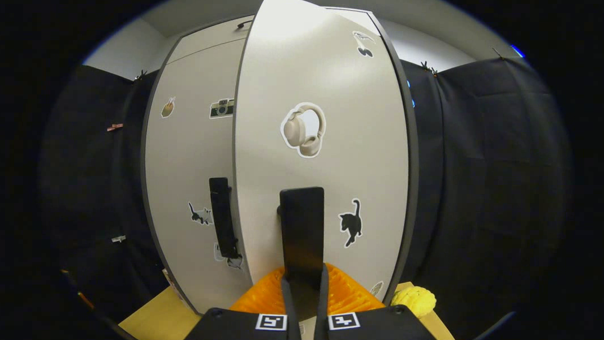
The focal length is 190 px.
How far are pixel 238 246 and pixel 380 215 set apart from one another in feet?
0.72

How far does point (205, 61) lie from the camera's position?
0.854ft

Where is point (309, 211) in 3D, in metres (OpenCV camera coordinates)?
(0.004, 0.029, 0.108)

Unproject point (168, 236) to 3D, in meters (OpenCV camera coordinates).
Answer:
(-0.282, 0.148, 0.279)

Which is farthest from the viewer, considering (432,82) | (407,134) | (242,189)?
(432,82)

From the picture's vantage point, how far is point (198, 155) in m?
0.27

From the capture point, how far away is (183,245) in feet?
0.91

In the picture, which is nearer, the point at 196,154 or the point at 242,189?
the point at 242,189

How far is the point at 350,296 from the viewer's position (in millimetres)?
75

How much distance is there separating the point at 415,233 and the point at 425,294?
0.46 metres

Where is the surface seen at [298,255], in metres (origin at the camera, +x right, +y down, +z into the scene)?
(-0.002, 0.062, 0.105)

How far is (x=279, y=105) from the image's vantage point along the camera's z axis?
130mm

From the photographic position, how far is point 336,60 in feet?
0.53

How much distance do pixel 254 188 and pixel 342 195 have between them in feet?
0.28

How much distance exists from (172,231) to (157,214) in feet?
0.17

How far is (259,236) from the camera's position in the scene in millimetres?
120

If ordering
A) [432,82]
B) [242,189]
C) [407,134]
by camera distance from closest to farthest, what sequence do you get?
[242,189], [407,134], [432,82]

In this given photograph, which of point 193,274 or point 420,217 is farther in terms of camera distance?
point 420,217

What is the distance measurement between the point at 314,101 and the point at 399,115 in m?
0.16

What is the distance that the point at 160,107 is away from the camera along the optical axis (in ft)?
0.87

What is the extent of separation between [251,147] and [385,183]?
168 millimetres

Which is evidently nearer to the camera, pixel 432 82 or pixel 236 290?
pixel 236 290

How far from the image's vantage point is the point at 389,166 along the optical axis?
213 mm
